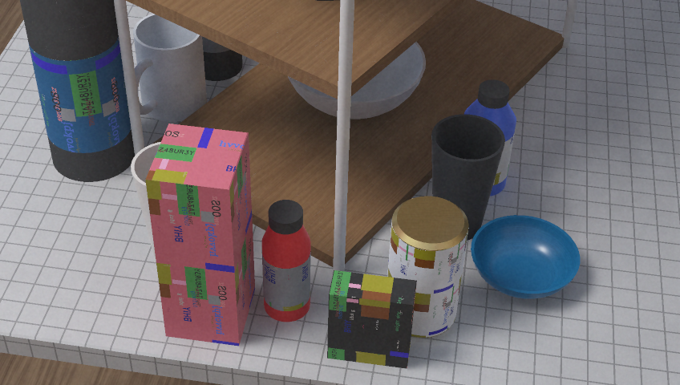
[request] In this picture, how far from the camera is point 333,17? I need it in inches.
[reply] 39.3
[request] how far between the box at 203,232 and the bowl at 524,256
I need it in inches.
[reply] 13.5
[request] I need to know: is point 288,310 over 20 inches from the camera? Answer yes or no.
[reply] yes
[request] Which sits further from the lens, the bowl at 524,256 or the box at 203,232?
[reply] bowl
[request] Depth order question: does point 605,1 come after point 171,265 going away from the camera? Answer yes or no.
[reply] yes
[request] I need the actual distance from the bottle at 286,263 to point 605,1, not the on-screen one. I need it in inches.
[reply] 26.5
